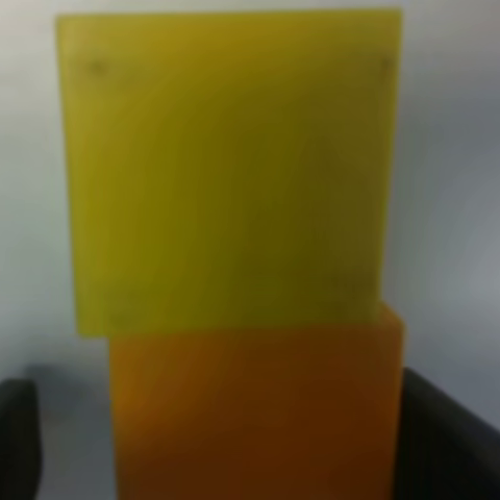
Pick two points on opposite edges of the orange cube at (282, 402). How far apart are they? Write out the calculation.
Real span ≈ 4.2 cm
Opposite edges: (111, 402), (399, 402)
Apparent span = 399 - 111 = 288 px
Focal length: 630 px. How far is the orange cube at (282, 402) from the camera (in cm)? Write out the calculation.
Depth = focal length · real span / apparent span = 630 · 4.2 / 288 = 9.2 cm
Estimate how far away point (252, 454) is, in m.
0.09
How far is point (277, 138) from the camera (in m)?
0.08
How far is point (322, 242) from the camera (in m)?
0.08
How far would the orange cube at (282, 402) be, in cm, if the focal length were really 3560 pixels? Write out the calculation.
Depth = focal length · real span / apparent span = 3560 · 4.2 / 288 = 51.9 cm
